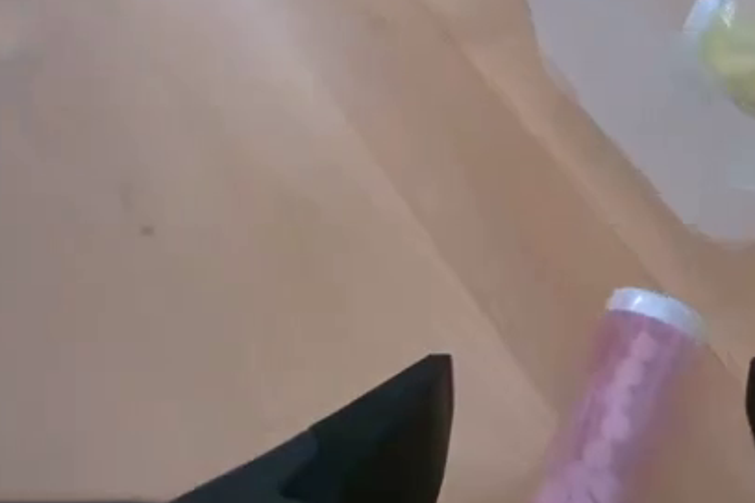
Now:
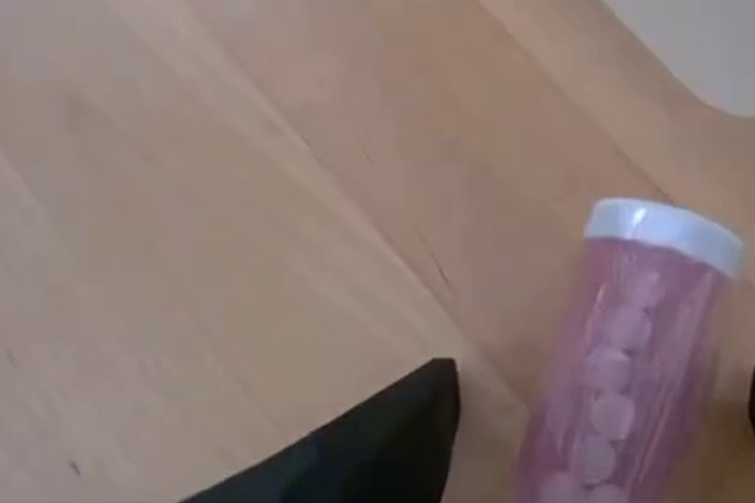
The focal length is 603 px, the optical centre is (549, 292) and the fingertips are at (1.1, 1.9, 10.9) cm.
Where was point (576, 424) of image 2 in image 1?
[590, 432]
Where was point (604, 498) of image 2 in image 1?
[604, 478]
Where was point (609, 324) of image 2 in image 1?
[618, 368]
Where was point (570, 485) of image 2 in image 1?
[582, 469]
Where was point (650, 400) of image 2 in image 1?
[641, 419]
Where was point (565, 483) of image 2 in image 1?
[579, 467]
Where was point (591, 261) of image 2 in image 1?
[608, 326]
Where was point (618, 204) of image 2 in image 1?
[628, 291]
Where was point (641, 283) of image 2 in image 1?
[638, 342]
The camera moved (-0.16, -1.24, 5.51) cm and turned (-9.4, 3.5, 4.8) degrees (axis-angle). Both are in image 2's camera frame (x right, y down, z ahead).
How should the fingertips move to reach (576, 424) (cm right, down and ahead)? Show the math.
In image 1: (590, 432)
Lens distortion: small
Without the rotation = (590, 432) rotated by (9.4, -3.5, -4.8) degrees = (560, 328)
Shift in y = 328 − 424 = -96 px
Pixels from centre = 328 − 292 = 36 px
Depth = (focal length × move down − pixels from centre × move ahead) ÷ shift = (603 × (-1.24) − 36 × 5.51) ÷ (-96) = (-747.72 − 198.36) ÷ (-96) = -946.08 ÷ (-96) = 9.9 cm
Right of the camera = (x − centre x) × depth ÷ focal length = (576 − 549) × 9.9 ÷ 603 = 0.4 cm
Down from the camera = (y − centre y) × depth ÷ focal length = (424 − 292) × 9.9 ÷ 603 = 2.2 cm
Offset = (right, down, depth) − fingertips = (0.4, 2.2, 9.9) − (1.1, 1.9, 10.9) = (-0.7, 0.3, -1.0) cm
Would closing now pinch that exact spot? yes
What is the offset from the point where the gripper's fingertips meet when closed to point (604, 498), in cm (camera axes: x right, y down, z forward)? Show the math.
In image 1: (604, 478)
Lens distortion: small
Without the rotation = (604, 478) rotated by (9.4, -3.5, -4.8) degrees = (576, 370)
Shift in y = 370 − 498 = -128 px
Pixels from centre = 370 − 292 = 78 px
Depth = (focal length × move down − pixels from centre × move ahead) ÷ shift = (603 × (-1.24) − 78 × 5.51) ÷ (-128) = (-747.72 − 429.78) ÷ (-128) = -1177.5 ÷ (-128) = 9.2 cm
Right of the camera = (x − centre x) × depth ÷ focal length = (604 − 549) × 9.2 ÷ 603 = 0.8 cm
Down from the camera = (y − centre y) × depth ÷ focal length = (498 − 292) × 9.2 ÷ 603 = 3.1 cm
Offset = (right, down, depth) − fingertips = (0.8, 3.1, 9.2) − (1.1, 1.9, 10.9) = (-0.3, 1.2, -1.7) cm
Would closing now pinch that exact spot? yes
